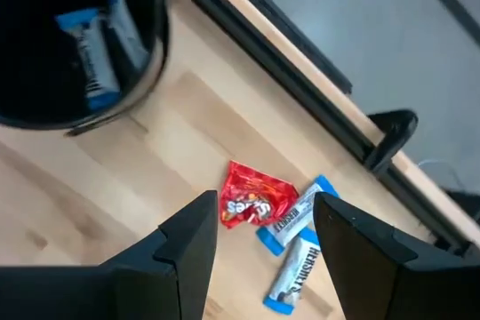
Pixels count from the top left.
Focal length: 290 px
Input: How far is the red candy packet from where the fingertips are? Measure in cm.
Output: 18.5 centimetres
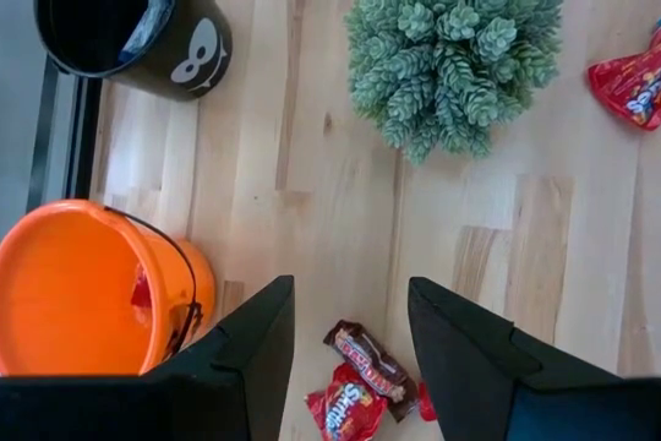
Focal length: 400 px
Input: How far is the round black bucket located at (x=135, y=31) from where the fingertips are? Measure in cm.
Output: 42.3 centimetres
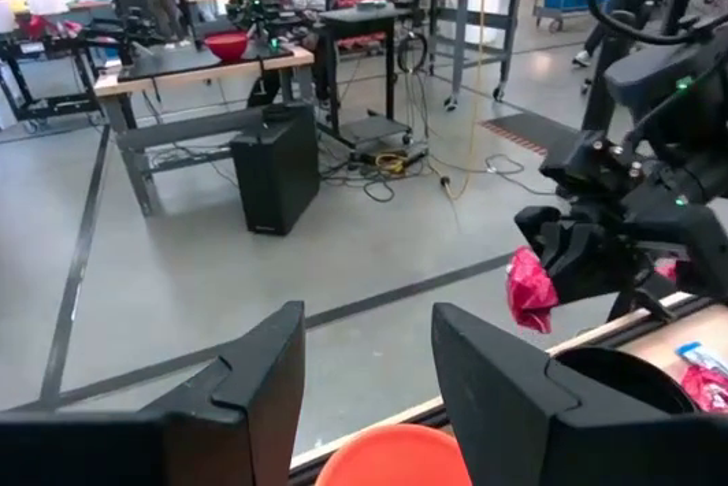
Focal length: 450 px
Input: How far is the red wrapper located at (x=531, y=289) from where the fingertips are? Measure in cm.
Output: 26.4 centimetres
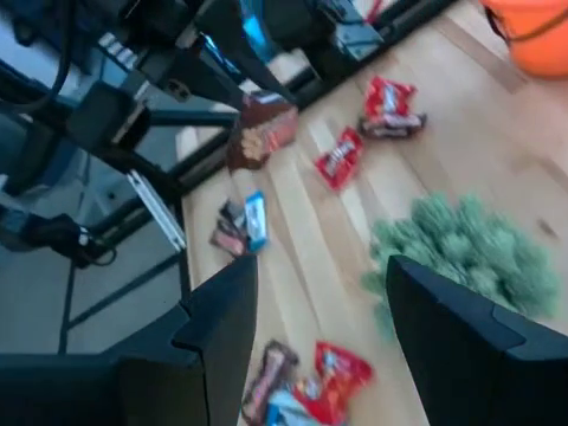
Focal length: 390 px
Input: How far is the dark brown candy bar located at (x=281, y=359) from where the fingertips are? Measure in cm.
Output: 36.4 centimetres
